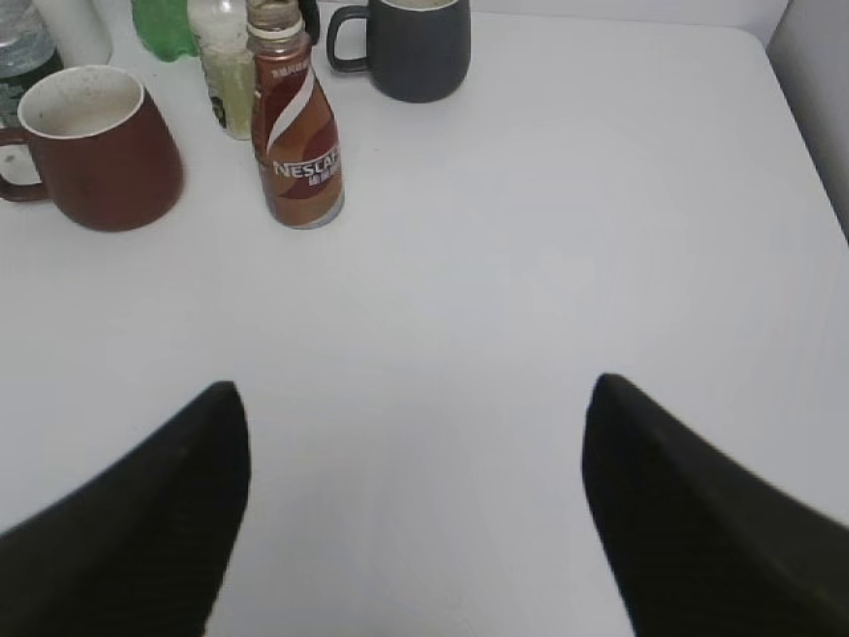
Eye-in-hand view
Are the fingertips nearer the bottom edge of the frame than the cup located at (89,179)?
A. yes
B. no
A. yes
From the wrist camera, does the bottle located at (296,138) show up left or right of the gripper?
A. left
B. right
A. left
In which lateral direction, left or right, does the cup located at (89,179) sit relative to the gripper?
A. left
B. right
A. left
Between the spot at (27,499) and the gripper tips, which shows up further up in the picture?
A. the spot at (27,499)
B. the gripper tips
B. the gripper tips
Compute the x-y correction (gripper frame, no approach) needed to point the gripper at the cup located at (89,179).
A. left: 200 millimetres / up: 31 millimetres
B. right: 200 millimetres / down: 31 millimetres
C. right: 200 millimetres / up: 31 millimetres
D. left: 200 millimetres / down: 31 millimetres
D. left: 200 millimetres / down: 31 millimetres
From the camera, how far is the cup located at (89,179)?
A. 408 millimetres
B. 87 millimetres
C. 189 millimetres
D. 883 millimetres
A. 408 millimetres
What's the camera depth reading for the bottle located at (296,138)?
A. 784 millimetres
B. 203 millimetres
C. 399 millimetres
C. 399 millimetres
